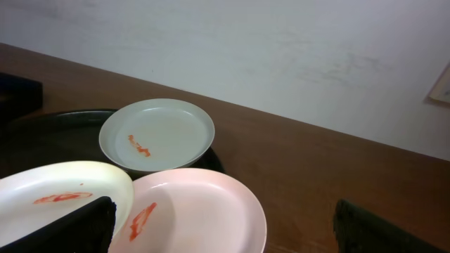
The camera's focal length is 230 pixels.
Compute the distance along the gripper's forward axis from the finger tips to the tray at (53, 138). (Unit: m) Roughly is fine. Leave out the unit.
0.25

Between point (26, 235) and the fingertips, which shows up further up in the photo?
the fingertips

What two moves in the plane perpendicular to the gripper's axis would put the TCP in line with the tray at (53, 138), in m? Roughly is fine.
left 0.28 and down 0.10

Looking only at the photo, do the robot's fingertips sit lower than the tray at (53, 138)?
yes

